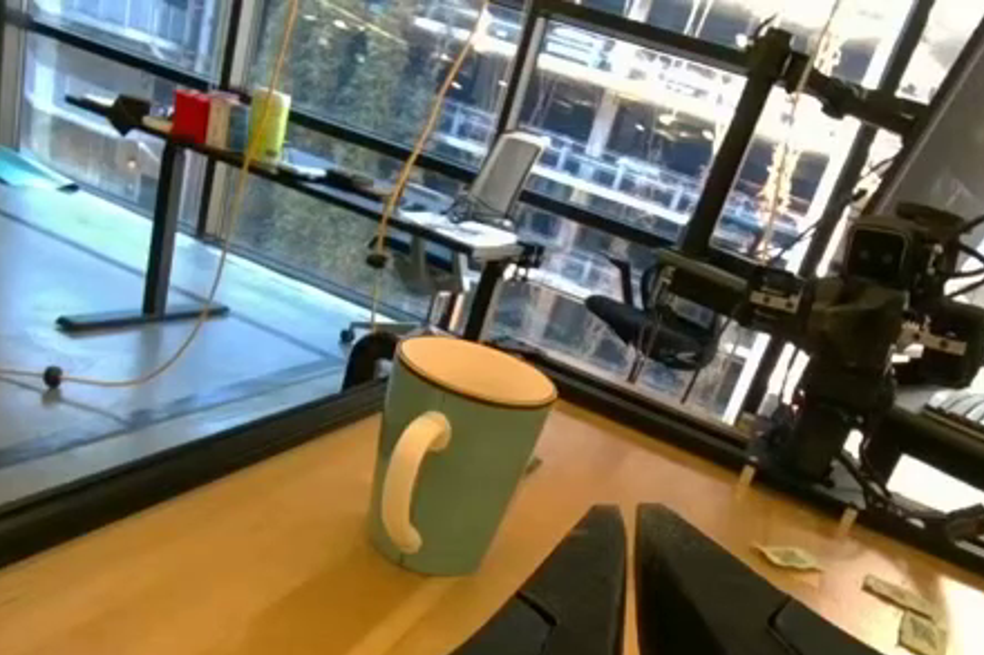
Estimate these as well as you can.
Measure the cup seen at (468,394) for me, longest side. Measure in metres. That's around 0.136 metres.
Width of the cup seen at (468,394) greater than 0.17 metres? no
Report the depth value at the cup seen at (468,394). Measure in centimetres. I'd say 37.7 centimetres.
